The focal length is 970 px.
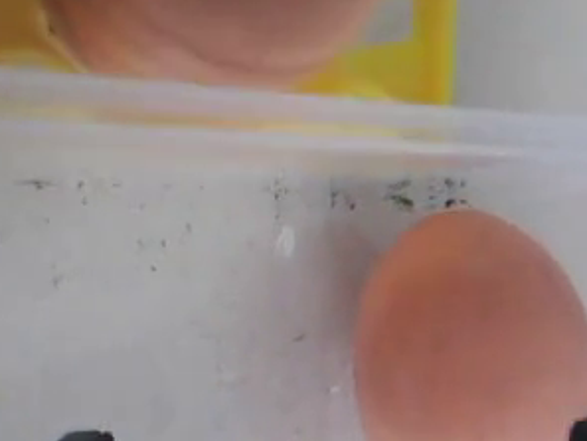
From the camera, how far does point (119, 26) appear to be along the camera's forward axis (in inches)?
4.26

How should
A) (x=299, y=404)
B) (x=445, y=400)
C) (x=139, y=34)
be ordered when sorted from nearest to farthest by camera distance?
(x=139, y=34), (x=445, y=400), (x=299, y=404)

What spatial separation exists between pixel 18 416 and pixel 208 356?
0.034 m

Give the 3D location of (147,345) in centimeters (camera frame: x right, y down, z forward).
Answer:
(-2.5, 2.1, 16.7)

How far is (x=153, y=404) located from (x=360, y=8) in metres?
0.083

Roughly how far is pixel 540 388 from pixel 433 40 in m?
0.058

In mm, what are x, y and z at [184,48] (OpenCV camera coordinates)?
(-12, -19, 107)

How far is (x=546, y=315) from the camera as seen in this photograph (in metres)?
0.153

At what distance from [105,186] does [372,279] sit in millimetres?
47

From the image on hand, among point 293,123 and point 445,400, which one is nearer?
point 293,123

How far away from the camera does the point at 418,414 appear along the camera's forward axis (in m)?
0.148

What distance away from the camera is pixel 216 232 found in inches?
6.85

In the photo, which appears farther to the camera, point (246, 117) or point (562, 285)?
point (562, 285)

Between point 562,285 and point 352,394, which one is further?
point 352,394

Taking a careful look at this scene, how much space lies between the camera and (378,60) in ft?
0.495

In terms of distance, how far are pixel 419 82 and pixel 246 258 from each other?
46 mm

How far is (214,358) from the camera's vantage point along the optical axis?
0.570 feet

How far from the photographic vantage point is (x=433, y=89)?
0.156 meters

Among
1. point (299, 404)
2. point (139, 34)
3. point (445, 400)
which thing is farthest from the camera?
point (299, 404)

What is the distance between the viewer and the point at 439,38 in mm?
158

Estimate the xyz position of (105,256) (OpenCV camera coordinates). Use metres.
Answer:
(-0.031, 0.006, 0.163)

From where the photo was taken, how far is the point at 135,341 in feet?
0.545
